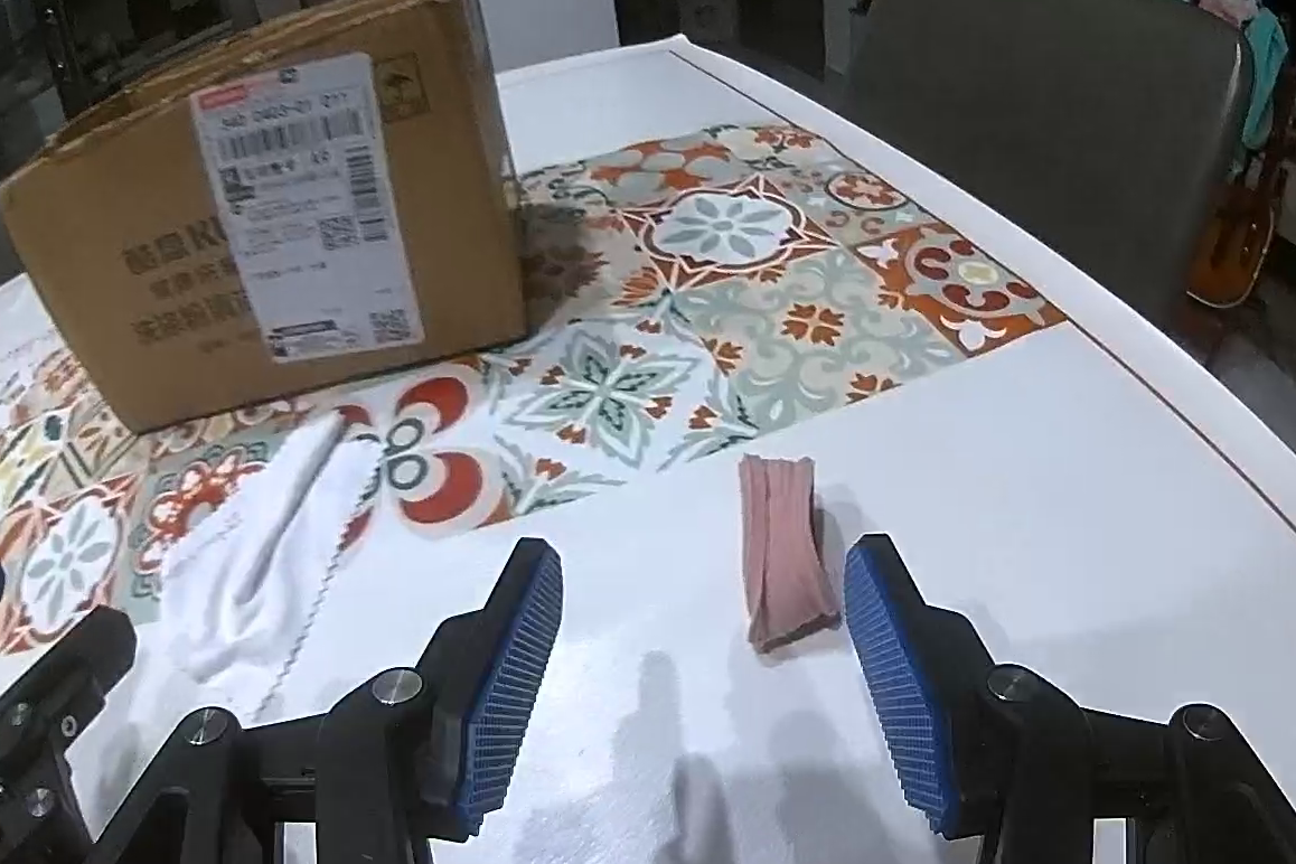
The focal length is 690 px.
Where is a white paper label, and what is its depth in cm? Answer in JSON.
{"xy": [289, 142], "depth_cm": 20.7}
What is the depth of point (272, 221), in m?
0.223
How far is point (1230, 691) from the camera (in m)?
0.141
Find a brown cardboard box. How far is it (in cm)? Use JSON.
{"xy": [159, 279], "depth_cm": 22.1}
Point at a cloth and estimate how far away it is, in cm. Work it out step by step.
Location: (780, 566)
Edges: (779, 460), (794, 636)
Size in pixels = √((794 - 779)² + (636 - 460)²) = 177 px
Real size ≈ 4.7 cm
Depth = focal length × real size / size in pixels = 690 × 4.7 / 177 = 18.3 cm
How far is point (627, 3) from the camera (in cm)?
323.0
